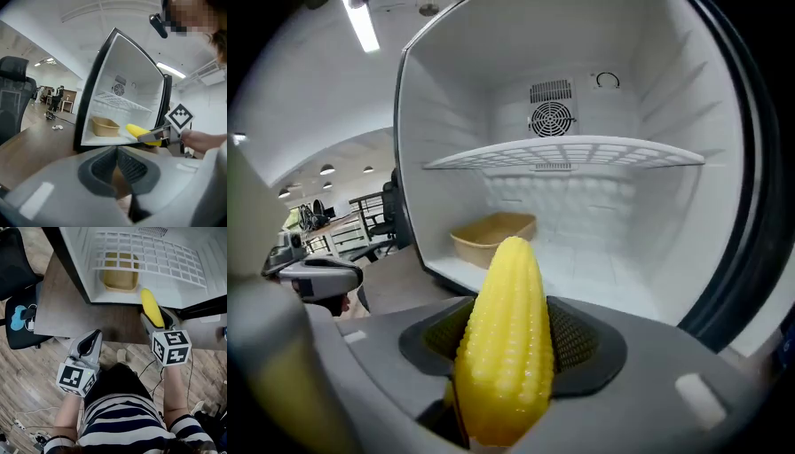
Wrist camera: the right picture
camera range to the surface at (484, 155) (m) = 0.156
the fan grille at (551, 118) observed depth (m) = 0.225
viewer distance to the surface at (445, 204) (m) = 0.250
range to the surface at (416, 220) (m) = 0.205
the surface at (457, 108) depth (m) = 0.221
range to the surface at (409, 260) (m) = 0.332
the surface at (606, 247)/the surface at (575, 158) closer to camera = surface at (575, 158)
